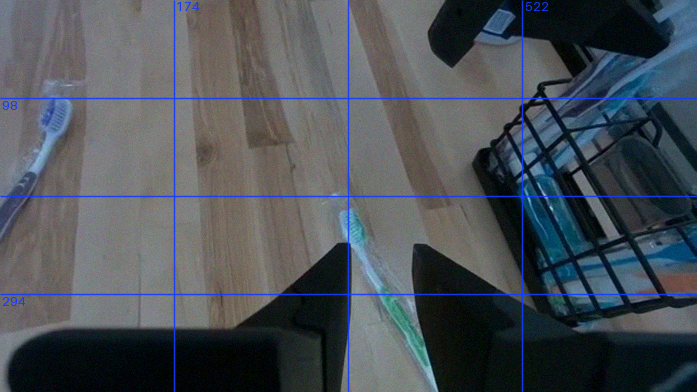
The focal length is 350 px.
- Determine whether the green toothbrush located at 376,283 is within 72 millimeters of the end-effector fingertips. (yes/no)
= No.
